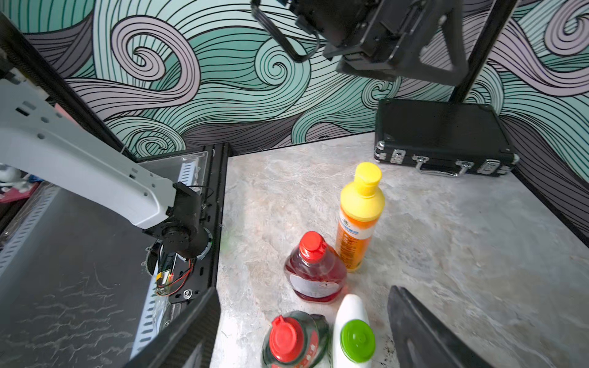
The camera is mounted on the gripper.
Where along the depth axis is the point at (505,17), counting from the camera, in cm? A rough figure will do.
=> 49 cm
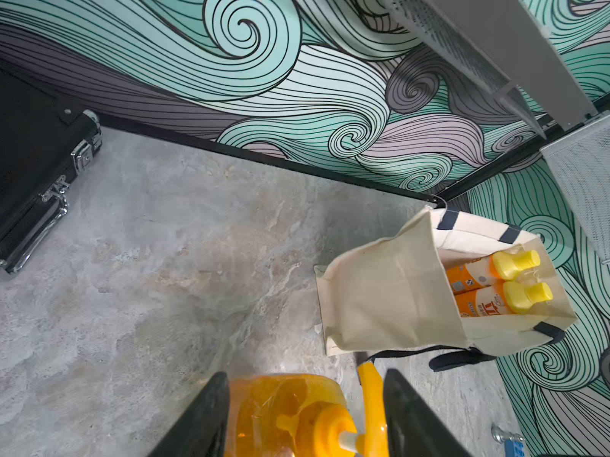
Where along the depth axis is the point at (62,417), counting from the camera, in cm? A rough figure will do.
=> 26 cm
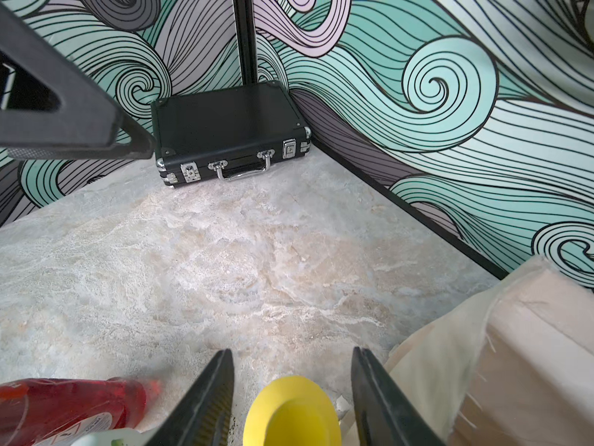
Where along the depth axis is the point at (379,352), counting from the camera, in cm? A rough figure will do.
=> 35 cm
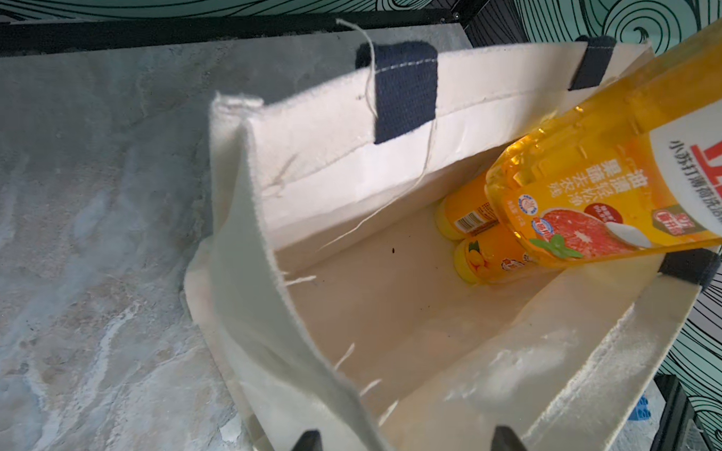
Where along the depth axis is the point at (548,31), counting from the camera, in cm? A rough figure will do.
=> 57 cm
